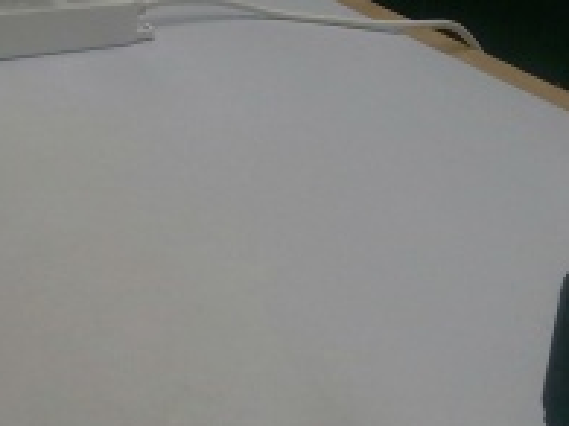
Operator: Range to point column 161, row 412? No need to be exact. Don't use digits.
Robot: Two hundred four millimetres
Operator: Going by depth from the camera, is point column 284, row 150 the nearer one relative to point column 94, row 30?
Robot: Yes
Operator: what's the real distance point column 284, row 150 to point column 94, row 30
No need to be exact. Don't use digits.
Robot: One hundred eighty-three millimetres
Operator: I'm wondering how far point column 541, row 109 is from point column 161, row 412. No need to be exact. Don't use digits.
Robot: Four hundred fourteen millimetres
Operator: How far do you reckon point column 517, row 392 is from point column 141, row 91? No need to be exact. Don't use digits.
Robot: Two hundred eighty-three millimetres
